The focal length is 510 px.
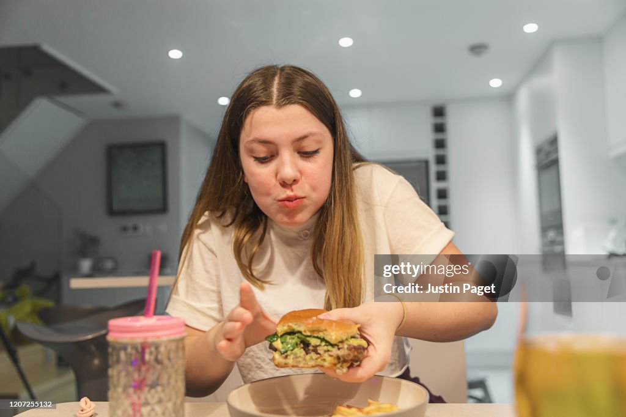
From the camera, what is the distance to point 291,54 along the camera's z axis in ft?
11.0

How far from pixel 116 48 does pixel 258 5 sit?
1081mm

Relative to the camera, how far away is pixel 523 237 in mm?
4000

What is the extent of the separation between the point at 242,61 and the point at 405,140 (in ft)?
5.28

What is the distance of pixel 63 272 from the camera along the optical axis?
14.2ft

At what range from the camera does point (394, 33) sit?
3.13 metres

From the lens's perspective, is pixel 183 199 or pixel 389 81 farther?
pixel 183 199

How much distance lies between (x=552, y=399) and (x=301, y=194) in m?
0.47

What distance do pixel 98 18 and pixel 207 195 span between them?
2512 millimetres

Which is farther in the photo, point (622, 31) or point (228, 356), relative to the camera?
point (622, 31)

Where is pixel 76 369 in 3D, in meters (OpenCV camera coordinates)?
(-0.70, 0.48, 1.50)

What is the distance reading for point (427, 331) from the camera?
0.70 m

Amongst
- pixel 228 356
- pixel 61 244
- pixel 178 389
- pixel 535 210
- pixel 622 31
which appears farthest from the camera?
pixel 61 244

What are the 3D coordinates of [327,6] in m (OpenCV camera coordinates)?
(0.08, -1.14, 2.86)

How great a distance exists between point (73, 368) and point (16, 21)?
7.85 ft

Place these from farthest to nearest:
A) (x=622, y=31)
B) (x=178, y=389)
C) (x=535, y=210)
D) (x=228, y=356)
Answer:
(x=535, y=210), (x=622, y=31), (x=228, y=356), (x=178, y=389)

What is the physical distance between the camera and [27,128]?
13.4 feet

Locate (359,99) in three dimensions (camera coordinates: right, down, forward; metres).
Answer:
(0.38, -0.90, 4.17)

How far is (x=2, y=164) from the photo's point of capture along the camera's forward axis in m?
3.96

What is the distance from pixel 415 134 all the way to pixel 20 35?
2.93 meters

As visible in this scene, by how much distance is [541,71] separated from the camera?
3502 mm

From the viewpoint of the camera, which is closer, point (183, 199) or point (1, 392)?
point (1, 392)

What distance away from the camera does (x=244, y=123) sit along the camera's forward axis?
77 cm
